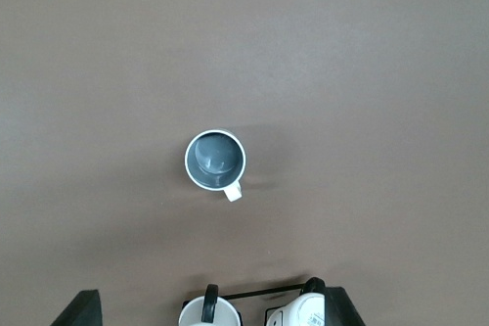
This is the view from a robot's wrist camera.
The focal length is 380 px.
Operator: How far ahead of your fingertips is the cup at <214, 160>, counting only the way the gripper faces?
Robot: 438 mm along the approach axis.
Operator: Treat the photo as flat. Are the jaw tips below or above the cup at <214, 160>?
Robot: In the photo, the jaw tips are below the cup at <214, 160>.
